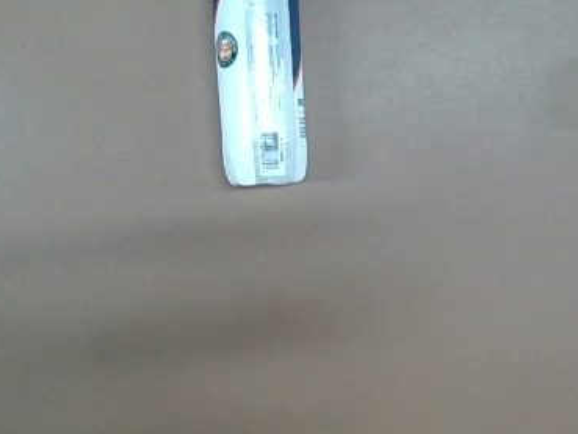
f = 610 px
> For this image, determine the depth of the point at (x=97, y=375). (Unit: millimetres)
It's roughly 642 millimetres from the lens.
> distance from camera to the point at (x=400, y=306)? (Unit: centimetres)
The point at (x=400, y=306) sits about 60 centimetres away.
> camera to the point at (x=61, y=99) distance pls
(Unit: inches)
Close to 24 inches.
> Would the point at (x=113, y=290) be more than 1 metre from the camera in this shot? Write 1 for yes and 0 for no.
0
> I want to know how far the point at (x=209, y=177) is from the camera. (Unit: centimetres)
That's 60 centimetres.
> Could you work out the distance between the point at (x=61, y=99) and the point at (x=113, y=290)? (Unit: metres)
Somewhere around 0.19 metres.
